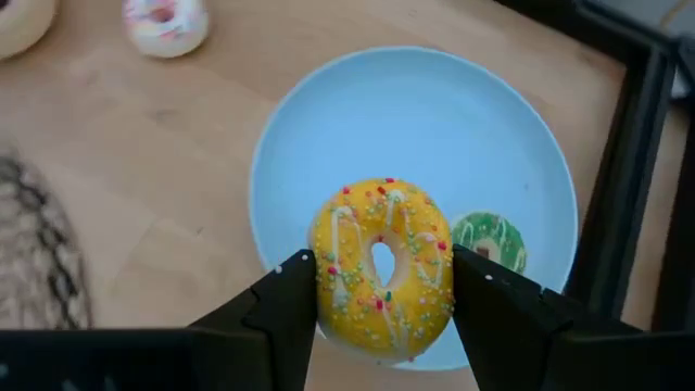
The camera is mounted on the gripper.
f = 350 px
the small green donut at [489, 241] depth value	18.6cm
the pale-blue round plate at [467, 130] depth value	20.9cm
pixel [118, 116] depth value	20.2cm
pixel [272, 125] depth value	19.2cm
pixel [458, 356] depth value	16.8cm
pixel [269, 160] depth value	19.4cm
